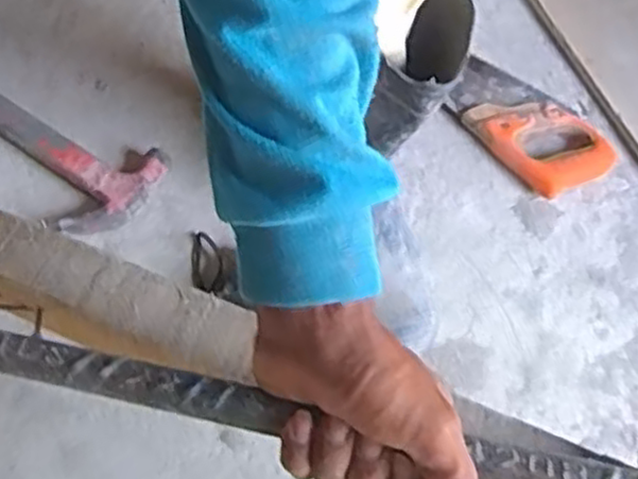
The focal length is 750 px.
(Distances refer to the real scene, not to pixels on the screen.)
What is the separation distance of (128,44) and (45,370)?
566 millimetres

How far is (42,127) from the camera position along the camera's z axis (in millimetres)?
719

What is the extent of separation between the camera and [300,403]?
351 mm

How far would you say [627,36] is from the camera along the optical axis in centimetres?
96.7

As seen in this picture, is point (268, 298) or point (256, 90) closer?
point (256, 90)

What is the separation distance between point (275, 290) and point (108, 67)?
55.7cm

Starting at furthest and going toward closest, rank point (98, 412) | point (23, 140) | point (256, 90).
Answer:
point (23, 140), point (98, 412), point (256, 90)

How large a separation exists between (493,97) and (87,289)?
0.571m

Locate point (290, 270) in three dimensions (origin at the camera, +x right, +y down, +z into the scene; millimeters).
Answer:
(-14, 13, 330)

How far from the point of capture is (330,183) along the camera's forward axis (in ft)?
1.019

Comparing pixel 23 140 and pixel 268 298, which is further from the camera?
pixel 23 140

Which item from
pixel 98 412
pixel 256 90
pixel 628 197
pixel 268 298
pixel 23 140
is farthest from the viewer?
pixel 628 197

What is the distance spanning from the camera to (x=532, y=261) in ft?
2.602

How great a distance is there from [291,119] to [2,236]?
0.250 meters

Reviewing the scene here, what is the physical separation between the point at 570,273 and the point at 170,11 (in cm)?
51.4

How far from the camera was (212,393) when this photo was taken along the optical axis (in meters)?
0.359

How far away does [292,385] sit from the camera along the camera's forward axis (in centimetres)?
34.1

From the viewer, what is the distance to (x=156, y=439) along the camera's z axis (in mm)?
624

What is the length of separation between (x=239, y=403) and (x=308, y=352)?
5.1 cm

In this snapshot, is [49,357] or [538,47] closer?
[49,357]

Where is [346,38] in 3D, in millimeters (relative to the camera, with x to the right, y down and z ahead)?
(10, -83, 313)

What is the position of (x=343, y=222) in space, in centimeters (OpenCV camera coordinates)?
(0.8, -0.8, 32.7)

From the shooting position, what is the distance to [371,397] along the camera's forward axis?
0.325 metres
